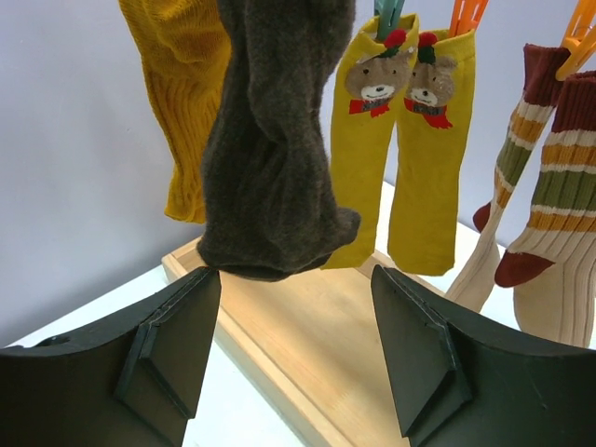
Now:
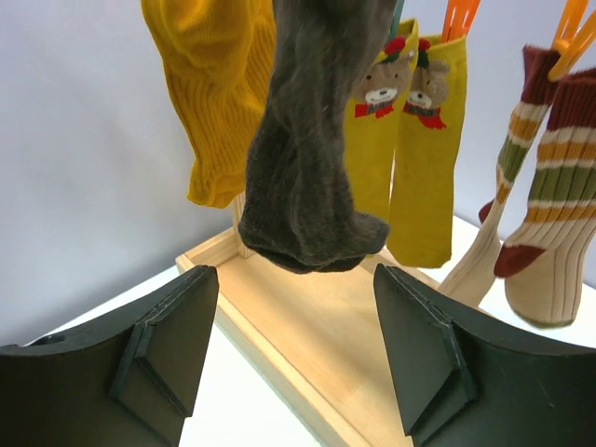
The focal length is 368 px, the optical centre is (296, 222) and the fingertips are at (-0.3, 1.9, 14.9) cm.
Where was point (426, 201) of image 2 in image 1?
[429, 204]
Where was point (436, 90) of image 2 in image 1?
[442, 87]
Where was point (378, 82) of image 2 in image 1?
[375, 77]
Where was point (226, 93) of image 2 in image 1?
[208, 96]
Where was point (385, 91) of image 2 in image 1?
[381, 88]
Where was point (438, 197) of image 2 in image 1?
[441, 201]
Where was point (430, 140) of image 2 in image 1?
[435, 140]
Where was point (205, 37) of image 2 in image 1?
[192, 27]
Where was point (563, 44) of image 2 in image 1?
[574, 42]
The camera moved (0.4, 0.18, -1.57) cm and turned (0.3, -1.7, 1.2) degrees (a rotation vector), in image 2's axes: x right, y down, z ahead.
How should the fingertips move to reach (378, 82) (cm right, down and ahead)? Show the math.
In image 1: (375, 77)
Lens distortion: small
Corrected for the turn = (375, 77) rotated by (-0.3, 1.7, -1.2) degrees = (383, 77)
Shift in x = 383 - 378 = 5 px, too small to triangulate
Estimated depth ≈ 28.4 cm
Right of the camera = (x - centre x) · depth / focal length = (378 - 296) · 28.4 / 368 = 6.3 cm
Down from the camera = (y - centre y) · depth / focal length = (82 - 222) · 28.4 / 368 = -10.8 cm
From the fingertips = (right, down, depth) - fingertips = (6.3, -10.8, 28.4) - (-0.3, 1.9, 14.9) = (6.6, -12.7, 13.5) cm
Between the fingers? no
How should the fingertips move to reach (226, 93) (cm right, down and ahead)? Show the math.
In image 1: (208, 96)
Lens distortion: small
Corrected for the turn = (208, 96) rotated by (-0.3, 1.7, -1.2) degrees = (217, 101)
Shift in x = 217 - 226 = -9 px, too small to triangulate
Estimated depth ≈ 15.6 cm
Right of the camera = (x - centre x) · depth / focal length = (226 - 296) · 15.6 / 368 = -3.0 cm
Down from the camera = (y - centre y) · depth / focal length = (93 - 222) · 15.6 / 368 = -5.5 cm
From the fingertips = (right, down, depth) - fingertips = (-3.0, -5.5, 15.6) - (-0.3, 1.9, 14.9) = (-2.7, -7.4, 0.7) cm
Between the fingers? no
